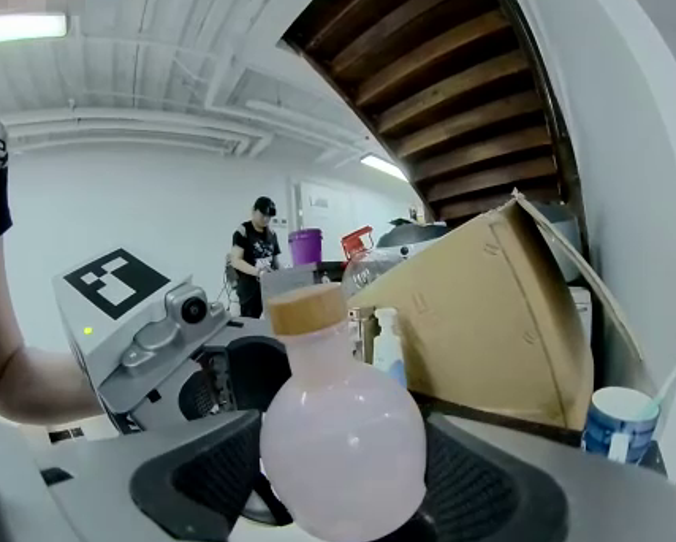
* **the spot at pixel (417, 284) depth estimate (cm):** 36.8
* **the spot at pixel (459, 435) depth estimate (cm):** 5.9
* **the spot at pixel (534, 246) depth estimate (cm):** 25.9
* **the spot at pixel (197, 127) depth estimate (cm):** 193.8
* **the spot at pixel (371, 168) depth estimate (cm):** 371.5
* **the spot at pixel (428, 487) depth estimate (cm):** 6.6
